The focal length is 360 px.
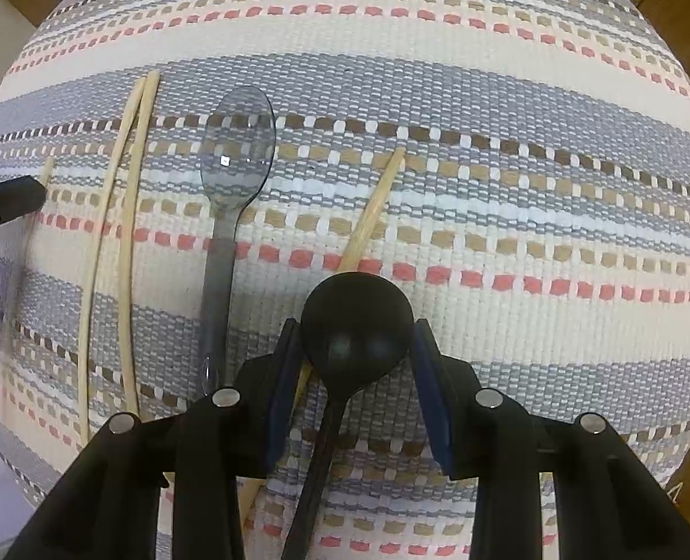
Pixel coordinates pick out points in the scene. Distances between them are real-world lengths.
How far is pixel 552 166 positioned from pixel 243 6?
177mm

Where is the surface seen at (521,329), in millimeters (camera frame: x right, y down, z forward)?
(68, 20, 125)

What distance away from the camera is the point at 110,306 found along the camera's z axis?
0.142 m

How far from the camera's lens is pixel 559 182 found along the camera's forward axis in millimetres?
125

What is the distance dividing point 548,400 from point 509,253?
0.208 feet

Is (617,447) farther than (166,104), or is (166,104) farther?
(166,104)

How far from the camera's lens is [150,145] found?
14.5 cm

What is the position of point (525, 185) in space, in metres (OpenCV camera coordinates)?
(0.073, -0.037, 0.127)

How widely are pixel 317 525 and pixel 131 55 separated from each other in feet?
0.869

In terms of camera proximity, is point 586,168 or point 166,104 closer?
point 586,168

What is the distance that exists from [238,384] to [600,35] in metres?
0.238

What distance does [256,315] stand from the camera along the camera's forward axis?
0.135 metres

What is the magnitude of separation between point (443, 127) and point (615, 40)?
13.6cm

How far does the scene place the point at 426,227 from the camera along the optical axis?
13.1 cm

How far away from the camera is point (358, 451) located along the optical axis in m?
0.129

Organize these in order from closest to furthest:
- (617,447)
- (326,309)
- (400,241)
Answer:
(617,447), (326,309), (400,241)

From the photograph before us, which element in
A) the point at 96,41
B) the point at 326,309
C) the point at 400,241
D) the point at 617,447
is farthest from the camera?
the point at 96,41

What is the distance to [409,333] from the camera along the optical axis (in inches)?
4.49

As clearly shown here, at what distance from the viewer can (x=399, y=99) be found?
5.28 inches

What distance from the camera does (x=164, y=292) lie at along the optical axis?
0.140 metres

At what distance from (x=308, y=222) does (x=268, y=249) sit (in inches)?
0.75

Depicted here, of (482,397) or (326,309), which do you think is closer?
(482,397)

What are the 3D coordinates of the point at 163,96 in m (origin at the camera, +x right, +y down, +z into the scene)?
(-0.094, -0.091, 0.146)
